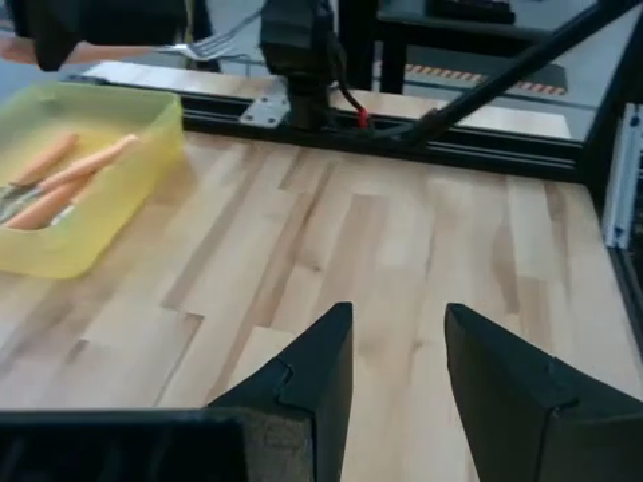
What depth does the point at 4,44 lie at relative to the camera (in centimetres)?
31.9

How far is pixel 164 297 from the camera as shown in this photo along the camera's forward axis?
0.39m

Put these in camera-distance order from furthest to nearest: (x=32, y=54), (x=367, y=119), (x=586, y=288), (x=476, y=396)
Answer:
1. (x=367, y=119)
2. (x=586, y=288)
3. (x=32, y=54)
4. (x=476, y=396)

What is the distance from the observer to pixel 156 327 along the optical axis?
371 mm

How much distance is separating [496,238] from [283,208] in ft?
0.75

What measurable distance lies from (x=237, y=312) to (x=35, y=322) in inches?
6.51

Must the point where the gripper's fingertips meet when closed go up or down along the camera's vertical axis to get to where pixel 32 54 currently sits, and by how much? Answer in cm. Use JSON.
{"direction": "up", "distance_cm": 14.7}

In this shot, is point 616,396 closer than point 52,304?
Yes

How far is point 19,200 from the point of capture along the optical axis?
48.4 cm

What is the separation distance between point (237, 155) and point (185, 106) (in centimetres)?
14.2

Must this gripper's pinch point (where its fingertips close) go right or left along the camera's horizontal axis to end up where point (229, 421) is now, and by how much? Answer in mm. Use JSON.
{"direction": "left", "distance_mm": 28}

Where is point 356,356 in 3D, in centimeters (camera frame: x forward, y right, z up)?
(34.3, 2.9, -9.2)

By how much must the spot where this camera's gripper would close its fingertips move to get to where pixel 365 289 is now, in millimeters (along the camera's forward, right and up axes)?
(285, 20, -24)

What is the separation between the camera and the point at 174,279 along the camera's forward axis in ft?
1.34

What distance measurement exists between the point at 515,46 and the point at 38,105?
74.3 centimetres

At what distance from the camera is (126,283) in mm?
408

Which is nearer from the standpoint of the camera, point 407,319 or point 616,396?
point 616,396

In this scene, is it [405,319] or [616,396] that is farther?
[405,319]

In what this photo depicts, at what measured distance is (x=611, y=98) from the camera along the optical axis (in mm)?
433

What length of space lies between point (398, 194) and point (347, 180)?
0.06 metres

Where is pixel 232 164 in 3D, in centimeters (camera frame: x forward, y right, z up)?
(54.5, -10.7, 9.4)

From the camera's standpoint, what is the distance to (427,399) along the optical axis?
1.030ft

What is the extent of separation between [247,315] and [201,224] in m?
0.13

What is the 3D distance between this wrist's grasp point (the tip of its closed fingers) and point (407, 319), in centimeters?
26.9

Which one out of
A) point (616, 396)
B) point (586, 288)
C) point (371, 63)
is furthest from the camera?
point (371, 63)

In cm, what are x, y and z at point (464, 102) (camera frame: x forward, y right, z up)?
(47.9, 16.2, 15.7)

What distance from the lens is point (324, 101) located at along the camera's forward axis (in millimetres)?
554
